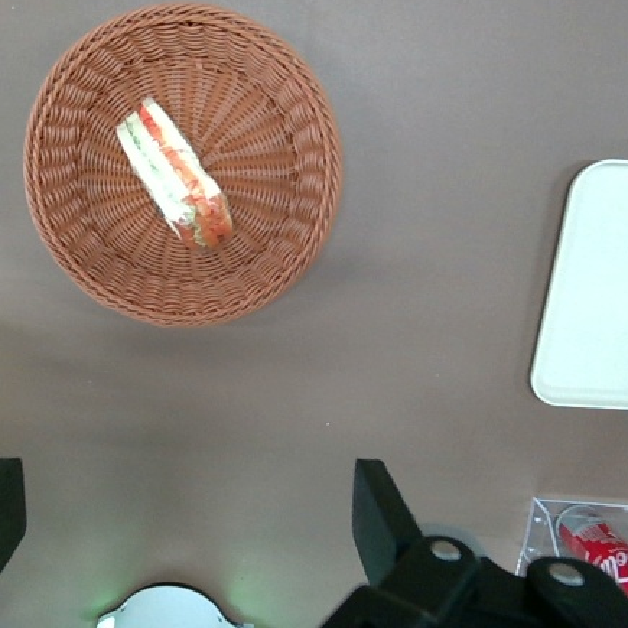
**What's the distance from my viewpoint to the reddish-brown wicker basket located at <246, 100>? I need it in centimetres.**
54.0 centimetres

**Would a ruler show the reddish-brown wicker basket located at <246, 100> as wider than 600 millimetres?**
No

